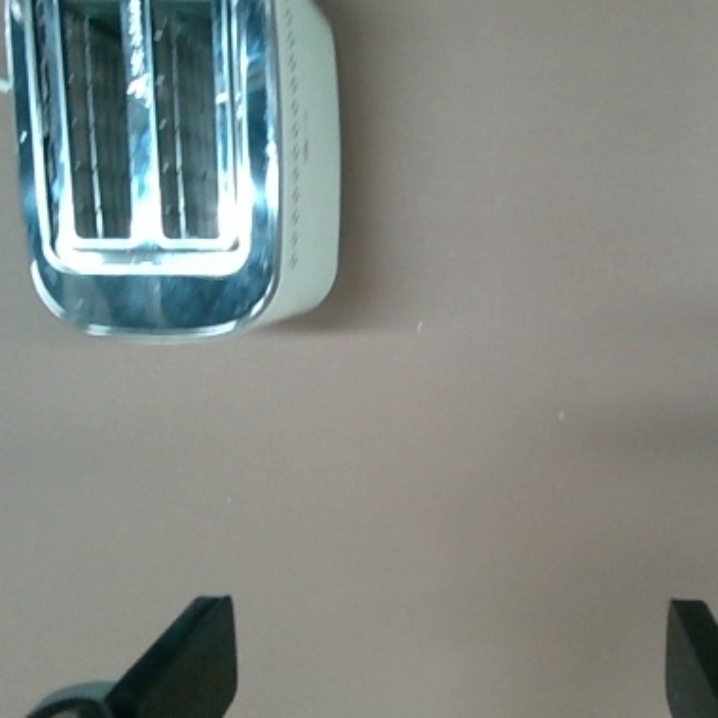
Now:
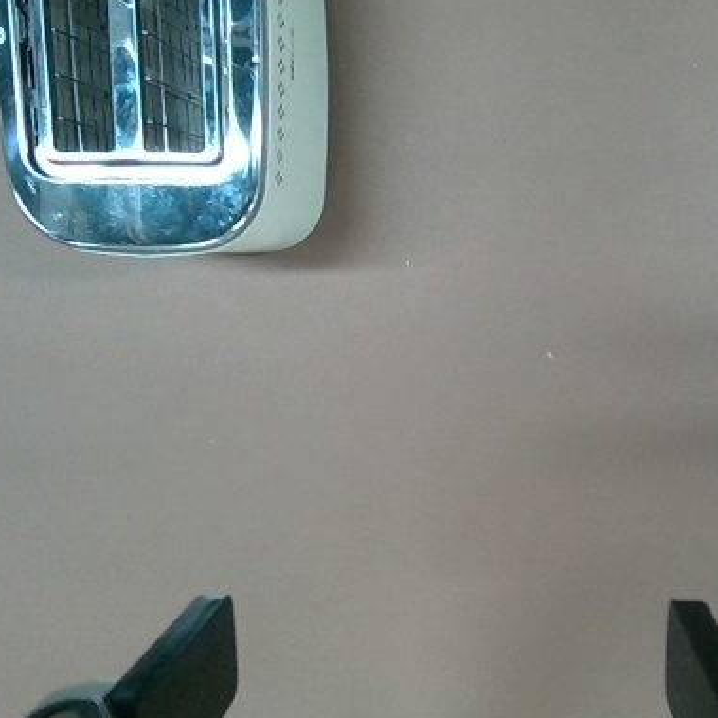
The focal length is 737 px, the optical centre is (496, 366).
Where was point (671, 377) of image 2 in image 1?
[682, 434]
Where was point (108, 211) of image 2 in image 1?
[128, 298]
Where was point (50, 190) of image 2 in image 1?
[71, 280]
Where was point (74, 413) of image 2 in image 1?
[93, 475]
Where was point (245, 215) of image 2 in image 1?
[261, 298]
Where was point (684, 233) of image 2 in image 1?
[694, 293]
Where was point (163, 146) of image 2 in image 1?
[181, 232]
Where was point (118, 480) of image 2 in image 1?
[136, 540]
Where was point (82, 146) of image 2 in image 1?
[102, 232]
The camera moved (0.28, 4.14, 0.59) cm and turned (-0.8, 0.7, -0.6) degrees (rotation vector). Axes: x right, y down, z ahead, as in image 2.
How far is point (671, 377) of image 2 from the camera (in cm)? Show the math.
Match in image 1: (682, 434)
Lens distortion: small
Corrected for the turn = (682, 434) rotated by (0.8, -0.7, 0.6) degrees = (672, 425)
Shift in y = 425 - 377 = 48 px
Pixels from centre = 425 - 366 = 59 px
Depth = (focal length × move down - pixels from centre × move ahead) / shift = (737 × 4.14 - 59 × 0.59) / 48 = (3051.18 - 34.81) / 48 = 3016.37 / 48 = 62.8 cm
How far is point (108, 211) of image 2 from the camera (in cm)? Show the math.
Match in image 1: (128, 298)
Lens distortion: small
Corrected for the turn = (128, 298) rotated by (0.8, -0.7, 0.6) degrees = (117, 283)
Shift in y = 283 - 211 = 72 px
Pixels from centre = 283 - 366 = -83 px
Depth = (focal length × move down - pixels from centre × move ahead) / shift = (737 × 4.14 - (-83) × 0.59) / 72 = (3051.18 - (-48.97)) / 72 = 3100.15 / 72 = 43.1 cm
